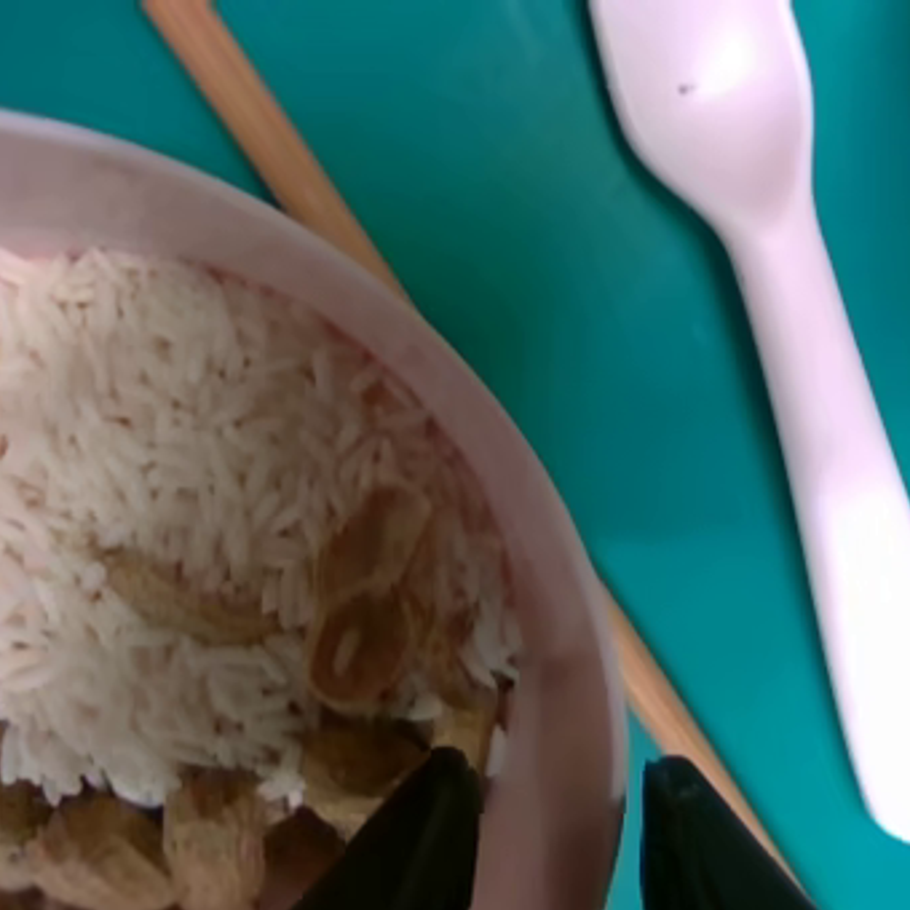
Input: What is the full left/right, up/down, forward/back move of the jaws toward the white plastic fork at 705,62? No need to be exact.
Output: 2 cm to the right, 7 cm up and 6 cm forward in the hand's frame.
